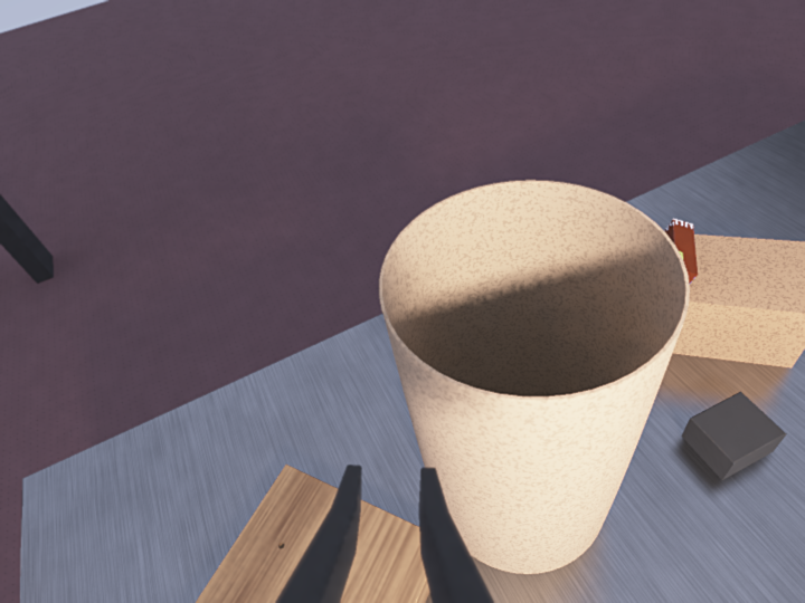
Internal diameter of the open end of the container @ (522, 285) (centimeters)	12.3 cm
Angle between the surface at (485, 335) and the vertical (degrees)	1°
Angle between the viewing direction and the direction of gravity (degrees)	42°
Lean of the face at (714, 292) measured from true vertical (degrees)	90°
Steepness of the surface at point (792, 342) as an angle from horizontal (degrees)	90°
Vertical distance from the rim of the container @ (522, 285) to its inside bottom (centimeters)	21.3 cm
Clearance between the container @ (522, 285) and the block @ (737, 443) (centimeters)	6.3 cm
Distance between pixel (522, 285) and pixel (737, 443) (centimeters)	18.4 cm
